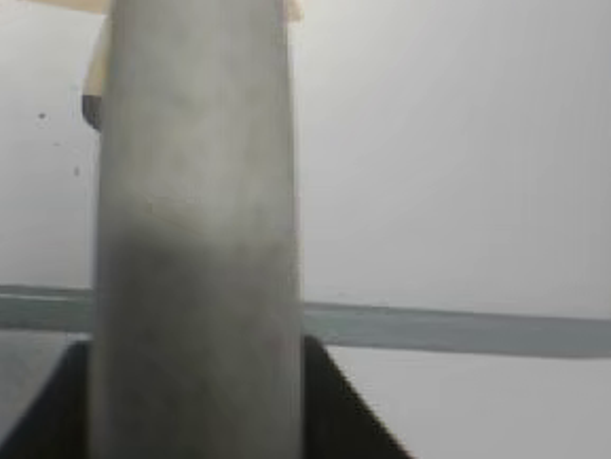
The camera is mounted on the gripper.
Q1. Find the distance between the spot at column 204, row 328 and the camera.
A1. About 8.5 cm.

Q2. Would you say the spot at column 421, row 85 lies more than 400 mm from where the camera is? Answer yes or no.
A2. No.

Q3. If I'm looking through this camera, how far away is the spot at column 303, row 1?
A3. About 20.0 cm.

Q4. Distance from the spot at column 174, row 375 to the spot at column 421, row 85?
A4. About 13.0 cm.

